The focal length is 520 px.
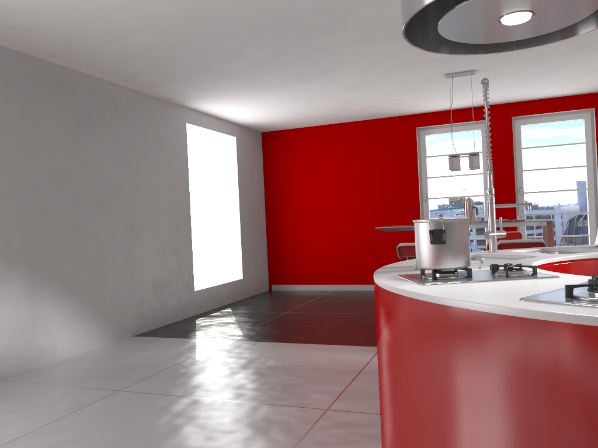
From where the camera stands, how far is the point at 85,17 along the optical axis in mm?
3630

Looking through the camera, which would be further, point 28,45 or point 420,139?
point 420,139

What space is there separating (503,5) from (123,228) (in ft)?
15.0

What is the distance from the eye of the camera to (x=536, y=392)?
1.13 metres

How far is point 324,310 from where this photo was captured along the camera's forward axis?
6330 mm

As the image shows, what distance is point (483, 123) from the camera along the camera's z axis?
7362mm

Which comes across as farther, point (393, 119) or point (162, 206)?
point (393, 119)

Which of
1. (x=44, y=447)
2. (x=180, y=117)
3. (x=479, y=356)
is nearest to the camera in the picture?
(x=479, y=356)

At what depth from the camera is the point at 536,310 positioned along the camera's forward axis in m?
1.12

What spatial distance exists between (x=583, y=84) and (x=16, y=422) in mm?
6689

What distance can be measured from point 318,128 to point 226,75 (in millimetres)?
3134

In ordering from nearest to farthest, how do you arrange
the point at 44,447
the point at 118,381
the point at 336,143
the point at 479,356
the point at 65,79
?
the point at 479,356 < the point at 44,447 < the point at 118,381 < the point at 65,79 < the point at 336,143

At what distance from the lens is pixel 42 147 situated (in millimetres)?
4394

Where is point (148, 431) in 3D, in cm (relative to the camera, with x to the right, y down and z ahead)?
(-81, 113, 280)

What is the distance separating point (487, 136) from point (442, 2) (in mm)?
1035

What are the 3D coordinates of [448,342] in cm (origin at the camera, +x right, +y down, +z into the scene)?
(39, 31, 135)

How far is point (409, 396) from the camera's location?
1.54 meters

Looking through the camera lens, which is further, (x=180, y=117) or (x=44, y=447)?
(x=180, y=117)

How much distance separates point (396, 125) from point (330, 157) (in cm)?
111

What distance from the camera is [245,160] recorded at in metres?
7.92

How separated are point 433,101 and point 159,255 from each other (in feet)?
13.2

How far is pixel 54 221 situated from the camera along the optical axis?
447cm

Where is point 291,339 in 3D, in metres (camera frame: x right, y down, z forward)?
(-0.07, 1.08, 4.86)
